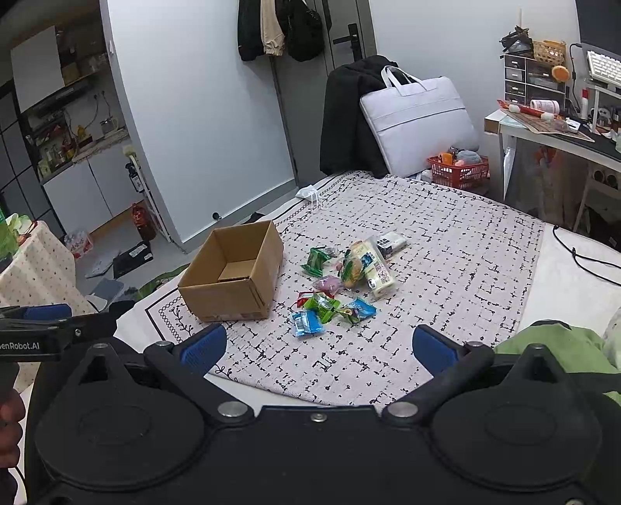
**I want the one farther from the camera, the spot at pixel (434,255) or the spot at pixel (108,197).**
The more distant is the spot at pixel (108,197).

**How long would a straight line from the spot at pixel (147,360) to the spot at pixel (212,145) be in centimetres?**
roughly 168.3 centimetres

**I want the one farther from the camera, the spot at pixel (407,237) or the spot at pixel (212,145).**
The spot at pixel (212,145) is more distant.

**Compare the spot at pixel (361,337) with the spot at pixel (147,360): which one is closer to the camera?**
The spot at pixel (147,360) is closer to the camera.

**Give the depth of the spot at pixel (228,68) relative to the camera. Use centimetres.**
I'd say 137.2 centimetres.

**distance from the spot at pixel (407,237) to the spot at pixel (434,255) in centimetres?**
Just about 8.8 centimetres.

